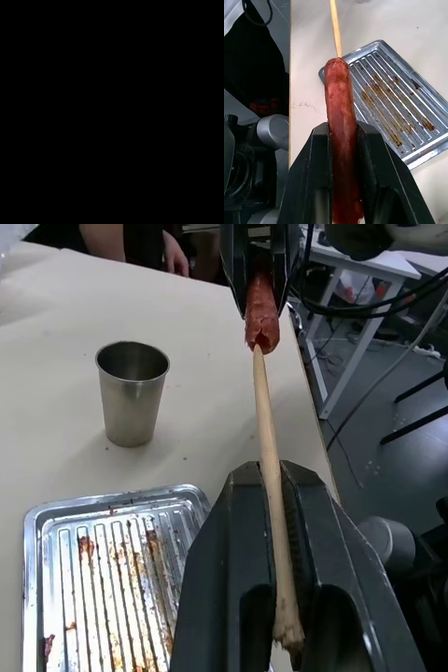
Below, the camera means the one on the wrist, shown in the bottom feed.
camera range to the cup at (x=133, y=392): 12.1 in
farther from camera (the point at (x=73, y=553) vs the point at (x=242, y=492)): the point at (x=73, y=553)
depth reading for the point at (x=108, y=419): 13.2 in
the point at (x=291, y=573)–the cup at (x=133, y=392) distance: 10.5 in
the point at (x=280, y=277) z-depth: 6.9 in
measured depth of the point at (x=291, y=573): 2.6 in
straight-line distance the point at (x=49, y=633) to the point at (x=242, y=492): 8.3 in
